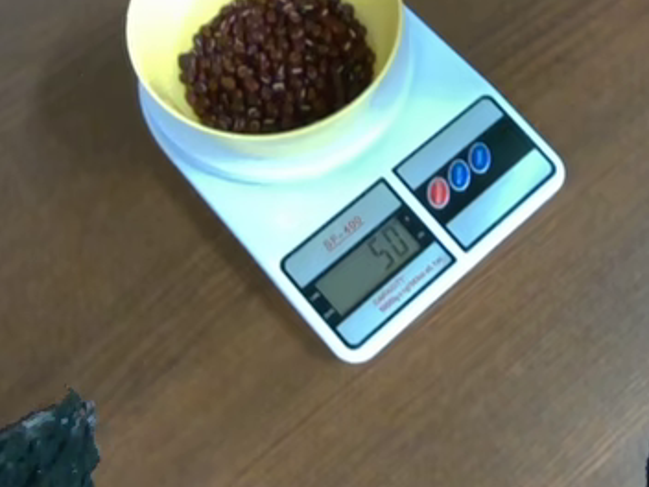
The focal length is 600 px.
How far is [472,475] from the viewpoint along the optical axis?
275mm

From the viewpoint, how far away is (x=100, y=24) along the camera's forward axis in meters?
0.370

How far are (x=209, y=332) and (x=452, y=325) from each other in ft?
0.399

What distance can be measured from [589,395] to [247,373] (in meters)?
0.166

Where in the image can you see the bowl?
(266,10)

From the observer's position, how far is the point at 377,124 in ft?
0.963

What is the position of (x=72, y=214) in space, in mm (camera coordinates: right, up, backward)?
(-134, 15, -333)

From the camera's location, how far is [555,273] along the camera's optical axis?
30.0cm

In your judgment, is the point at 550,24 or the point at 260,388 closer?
the point at 260,388

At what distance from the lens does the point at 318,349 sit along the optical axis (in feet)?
0.981

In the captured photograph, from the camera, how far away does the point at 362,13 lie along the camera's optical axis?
0.959 ft

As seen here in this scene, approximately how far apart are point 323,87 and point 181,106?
6.7 cm

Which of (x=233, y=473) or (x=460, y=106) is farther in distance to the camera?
(x=460, y=106)

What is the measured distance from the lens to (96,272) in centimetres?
32.2

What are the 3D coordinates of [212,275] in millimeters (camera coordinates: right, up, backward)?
(-56, -16, -315)

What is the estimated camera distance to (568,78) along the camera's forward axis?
333mm

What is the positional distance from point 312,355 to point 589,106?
0.679 ft

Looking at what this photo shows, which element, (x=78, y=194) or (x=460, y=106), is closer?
(x=460, y=106)
